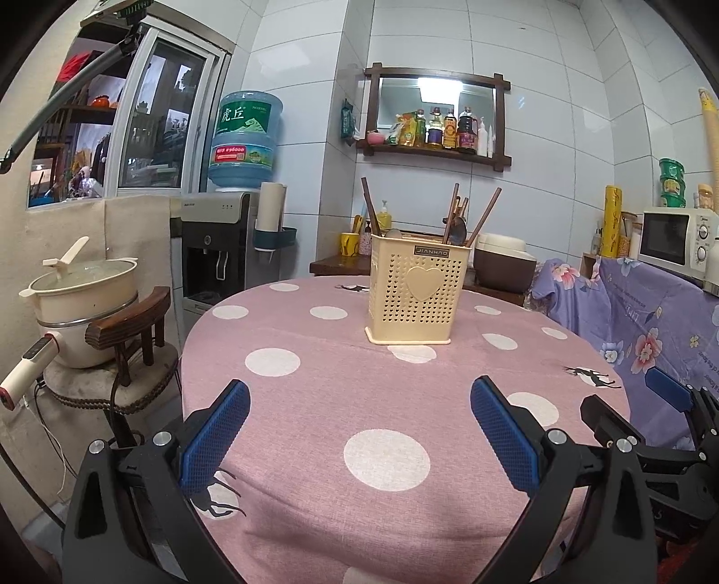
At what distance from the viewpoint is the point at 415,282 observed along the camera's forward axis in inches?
14.98

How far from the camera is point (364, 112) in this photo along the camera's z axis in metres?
1.21

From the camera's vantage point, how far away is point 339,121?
997 mm

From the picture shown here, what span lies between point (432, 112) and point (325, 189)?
0.70 meters

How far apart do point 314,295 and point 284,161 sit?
716 mm

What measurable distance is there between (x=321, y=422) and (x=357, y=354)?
143 mm

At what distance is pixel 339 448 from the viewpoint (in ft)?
0.67

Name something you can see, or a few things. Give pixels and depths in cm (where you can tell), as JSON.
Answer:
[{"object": "cream perforated utensil holder", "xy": [415, 291], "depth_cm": 38.5}, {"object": "round pink polka-dot table", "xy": [314, 404], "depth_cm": 25.6}, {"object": "cream pot", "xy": [85, 287]}, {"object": "water dispenser", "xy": [215, 252]}, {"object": "chair", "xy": [130, 332], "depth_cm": 33.7}]

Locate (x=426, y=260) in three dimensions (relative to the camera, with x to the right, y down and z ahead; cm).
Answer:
(9.2, -5.7, 37.2)

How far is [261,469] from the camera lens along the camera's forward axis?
6.64 inches

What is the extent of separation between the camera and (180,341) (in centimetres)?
100.1

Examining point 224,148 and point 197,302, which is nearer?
point 224,148

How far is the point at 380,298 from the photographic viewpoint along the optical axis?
15.13 inches

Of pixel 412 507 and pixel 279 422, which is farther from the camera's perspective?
pixel 279 422

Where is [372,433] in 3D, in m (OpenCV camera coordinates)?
(0.011, 0.117, 0.224)

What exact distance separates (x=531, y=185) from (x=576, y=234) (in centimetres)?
36.4

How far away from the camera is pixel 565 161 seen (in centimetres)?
100.4
